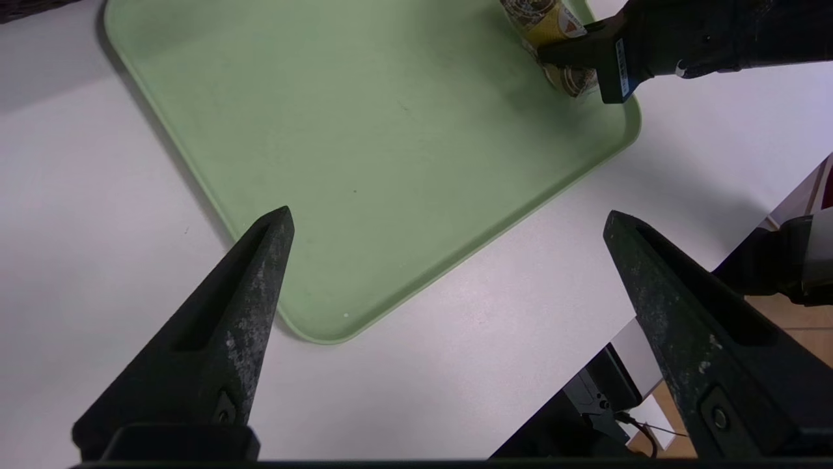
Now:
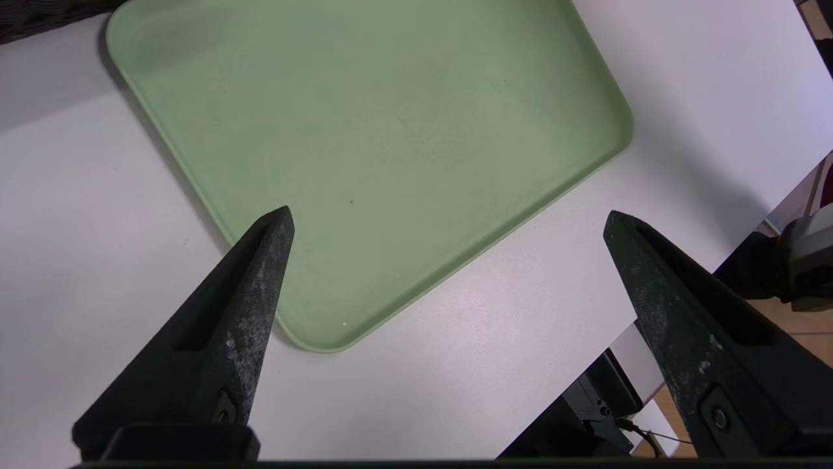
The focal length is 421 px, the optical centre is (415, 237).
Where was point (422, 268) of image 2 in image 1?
[424, 260]
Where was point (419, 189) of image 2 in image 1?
[423, 180]
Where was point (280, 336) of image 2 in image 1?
[281, 327]
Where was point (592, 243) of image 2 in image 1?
[592, 240]
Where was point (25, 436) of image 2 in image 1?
[23, 425]
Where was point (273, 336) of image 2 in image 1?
[274, 331]
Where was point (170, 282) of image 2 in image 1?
[170, 271]
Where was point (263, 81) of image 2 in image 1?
[266, 67]
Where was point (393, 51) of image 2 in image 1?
[398, 38]
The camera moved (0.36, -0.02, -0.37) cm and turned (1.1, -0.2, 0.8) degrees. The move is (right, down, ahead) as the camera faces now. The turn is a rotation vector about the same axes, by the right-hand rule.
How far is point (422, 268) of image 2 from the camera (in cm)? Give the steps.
In image 1: (424, 260)
Lens distortion: small
With the camera's turn undone = (424, 260) rotated by (-1.1, 0.2, -0.8) degrees = (426, 268)
Shift in x = 426 − 422 = 4 px, too small to triangulate
Depth ≈ 32.7 cm
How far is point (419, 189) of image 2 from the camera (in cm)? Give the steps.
In image 1: (423, 180)
Lens distortion: small
With the camera's turn undone = (423, 180) rotated by (-1.1, 0.2, -0.8) degrees = (424, 188)
Shift in x = 424 − 419 = 5 px, too small to triangulate
Depth ≈ 33.6 cm
